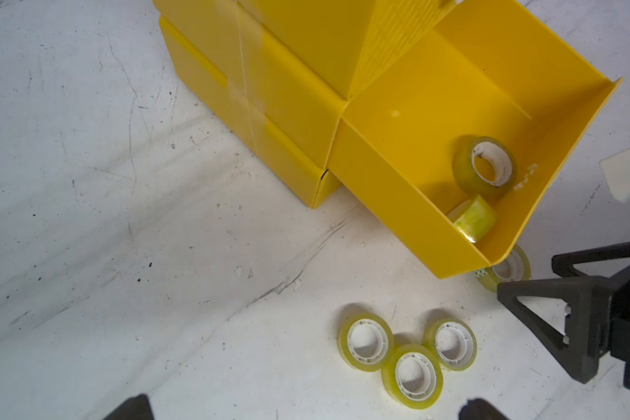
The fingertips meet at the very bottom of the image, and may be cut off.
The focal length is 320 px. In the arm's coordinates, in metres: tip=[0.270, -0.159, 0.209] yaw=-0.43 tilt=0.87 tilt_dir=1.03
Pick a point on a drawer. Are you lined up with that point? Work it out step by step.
Drawer: at (399, 201)
Going straight down, the gripper lands at: (281, 390)
Gap right in the image ≈ 0.066 m
Gap up in the image ≈ 0.107 m
Image right, in the arm's axes = (cos(yaw), sin(yaw)) = (cos(-0.43), sin(-0.43)) = (0.909, -0.417)
Image up, in the arm's axes = (-sin(yaw), cos(yaw)) = (0.417, 0.909)
Move = gap right · image right + gap up · image up = 0.066 · (0.909, -0.417) + 0.107 · (0.417, 0.909) = (0.105, 0.070) m
Target = tip + move = (0.270, -0.159) + (0.105, 0.070) = (0.375, -0.089) m
Length of the move = √(0.105² + 0.070²) = 0.126 m
Lined up (within 0.02 m)? 0.126 ≥ 0.02, so no
